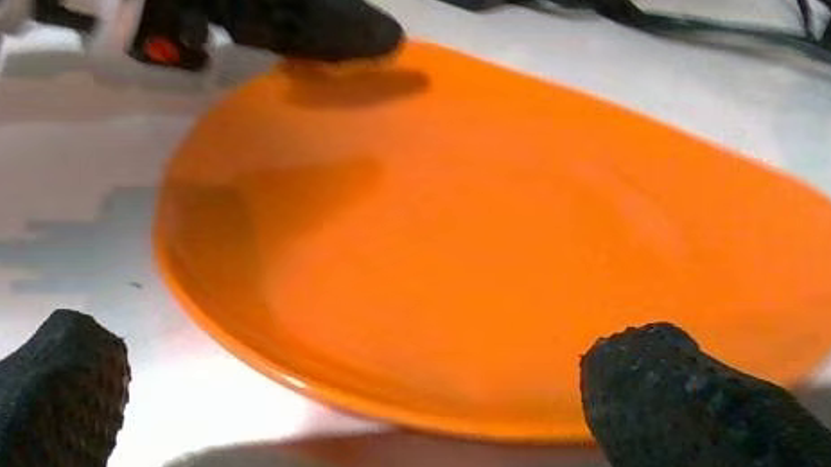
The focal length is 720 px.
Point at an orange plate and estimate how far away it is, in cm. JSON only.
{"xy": [384, 300], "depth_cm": 21.1}
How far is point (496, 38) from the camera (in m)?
0.419
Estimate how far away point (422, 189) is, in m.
0.263
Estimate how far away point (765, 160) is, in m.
0.324
